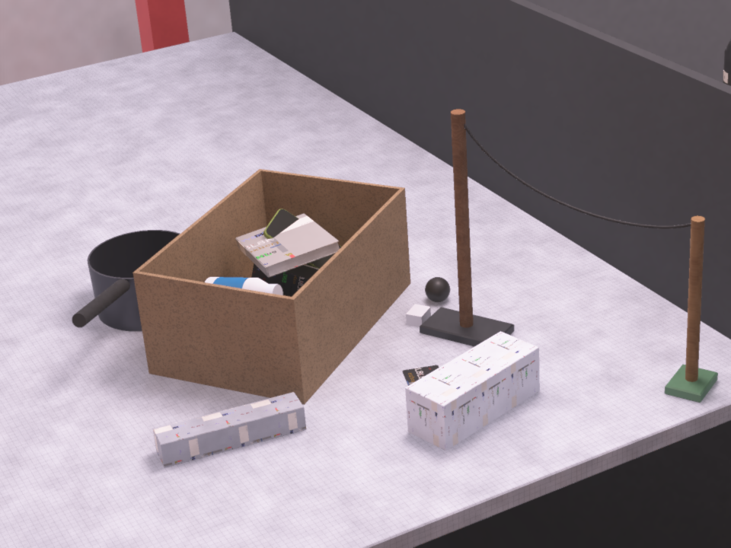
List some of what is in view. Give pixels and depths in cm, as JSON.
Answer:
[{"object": "box", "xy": [472, 390], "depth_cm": 198.6}, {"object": "book", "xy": [288, 246], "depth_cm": 224.2}]

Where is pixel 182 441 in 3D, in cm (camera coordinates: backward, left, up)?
(-198.6, 24.4, -22.3)

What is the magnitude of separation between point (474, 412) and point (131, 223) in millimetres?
928

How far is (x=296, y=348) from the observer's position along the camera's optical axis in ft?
6.788

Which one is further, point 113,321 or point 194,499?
point 113,321

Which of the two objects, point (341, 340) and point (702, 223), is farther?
point (341, 340)

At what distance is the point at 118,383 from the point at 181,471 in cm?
26.1

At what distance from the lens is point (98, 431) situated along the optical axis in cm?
208.5

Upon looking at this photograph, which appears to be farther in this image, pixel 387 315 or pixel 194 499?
pixel 387 315

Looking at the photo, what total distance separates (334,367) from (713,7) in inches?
183.97

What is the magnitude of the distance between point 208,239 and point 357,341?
0.284m

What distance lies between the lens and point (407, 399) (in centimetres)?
200.3

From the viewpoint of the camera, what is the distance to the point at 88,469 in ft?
6.570

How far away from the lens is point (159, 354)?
2187 mm

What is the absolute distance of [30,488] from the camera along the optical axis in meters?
1.974

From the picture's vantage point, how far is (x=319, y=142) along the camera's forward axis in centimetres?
295.9

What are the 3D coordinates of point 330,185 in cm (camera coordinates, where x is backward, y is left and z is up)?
(-238.2, 5.7, 14.2)

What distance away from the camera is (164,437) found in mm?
1991
